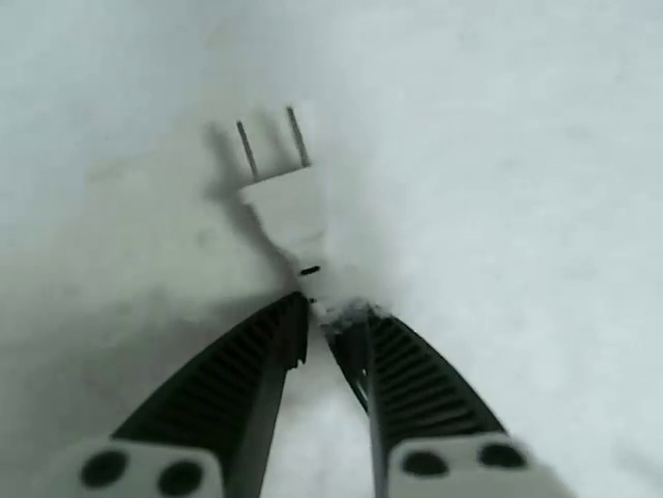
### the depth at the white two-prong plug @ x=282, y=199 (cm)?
11.2 cm

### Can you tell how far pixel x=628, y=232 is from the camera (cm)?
12.2 cm

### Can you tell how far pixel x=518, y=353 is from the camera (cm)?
12.0 cm

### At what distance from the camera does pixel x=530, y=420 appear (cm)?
11.8 cm

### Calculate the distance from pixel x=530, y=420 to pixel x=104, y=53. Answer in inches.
5.3 in

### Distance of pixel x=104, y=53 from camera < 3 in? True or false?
False

